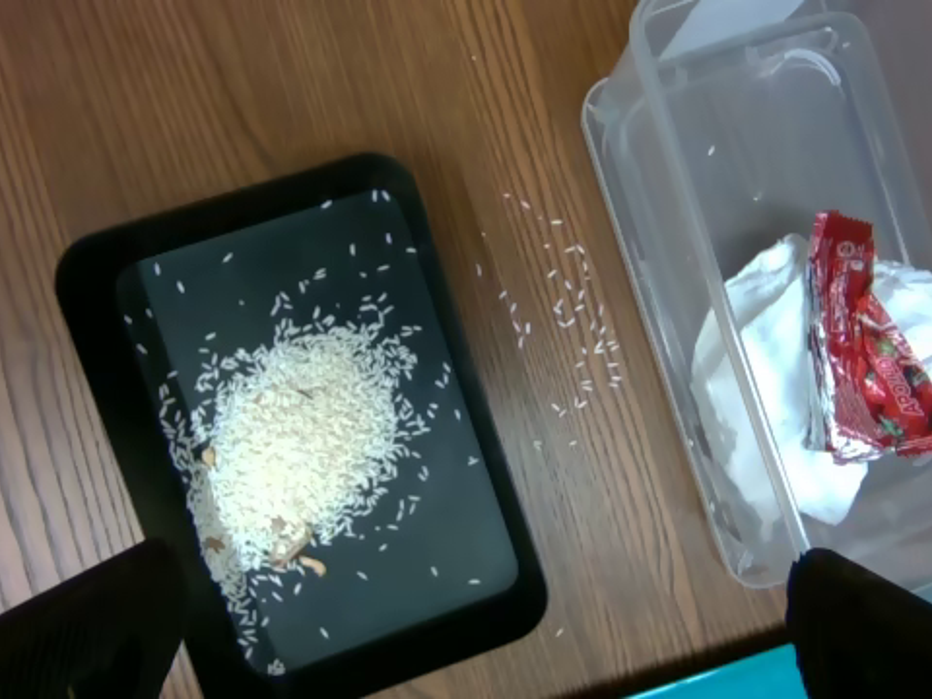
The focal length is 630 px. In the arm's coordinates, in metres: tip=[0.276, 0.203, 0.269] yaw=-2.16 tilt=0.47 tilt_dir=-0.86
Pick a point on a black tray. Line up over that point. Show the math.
Black tray: pixel (408, 620)
Going straight down, the gripper lands at: (425, 406)
Error right in the picture ≈ -0.008 m
Error up in the picture ≈ -0.126 m
Picture right, in the arm's axes = (cos(yaw), sin(yaw)) = (cos(-2.16), sin(-2.16)) = (-0.556, -0.831)
Picture up, in the arm's axes = (-sin(yaw), cos(yaw)) = (0.831, -0.556)
Move = error right × picture right + error up × picture up = -0.008 × (-0.556, -0.831) + (-0.126) × (0.831, -0.556) = (-0.100, 0.077) m
Goal = tip + move = (0.276, 0.203) + (-0.100, 0.077) = (0.176, 0.280) m
Distance to move = √((-0.100)² + 0.077²) = 0.126 m
Lined up before the move (within 0.02 m)? 0.126 ≥ 0.02, so no
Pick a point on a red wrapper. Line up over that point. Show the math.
Red wrapper: pixel (880, 410)
Going straight down, the gripper lands at: (425, 406)
Error right in the picture ≈ 0.237 m
Error up in the picture ≈ 0.003 m
Picture right, in the arm's axes = (cos(yaw), sin(yaw)) = (cos(-2.16), sin(-2.16)) = (-0.556, -0.831)
Picture up, in the arm's axes = (-sin(yaw), cos(yaw)) = (0.831, -0.556)
Move = error right × picture right + error up × picture up = 0.237 × (-0.556, -0.831) + 0.003 × (0.831, -0.556) = (-0.129, -0.199) m
Goal = tip + move = (0.276, 0.203) + (-0.129, -0.199) = (0.147, 0.004) m
Distance to move = √((-0.129)² + (-0.199)²) = 0.237 m
Lined up before the move (within 0.02 m)? 0.237 ≥ 0.02, so no
